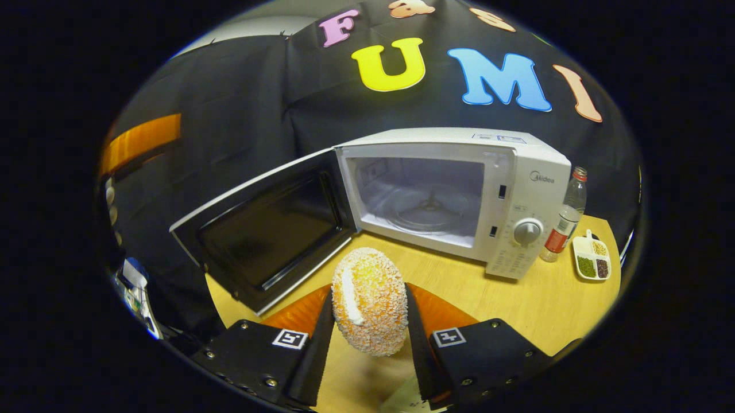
> Check which of the food at 370,301 and the door at 264,229 is farther from the camera.
the door
> How far off is the spot at pixel 443,294 from whoever took this picture in millimeters? A rough figure will do.
257 millimetres
> Looking at this photo, what's the depth of the spot at pixel 454,224 in millimeters? A rough figure will do.
342 millimetres
> How far from the camera would you say the spot at pixel 475,154 is in millimeters? A rough figure will do.
195 millimetres
> Seen from the camera, which is farther off, the spot at pixel 480,113 or the spot at pixel 352,148?
the spot at pixel 480,113
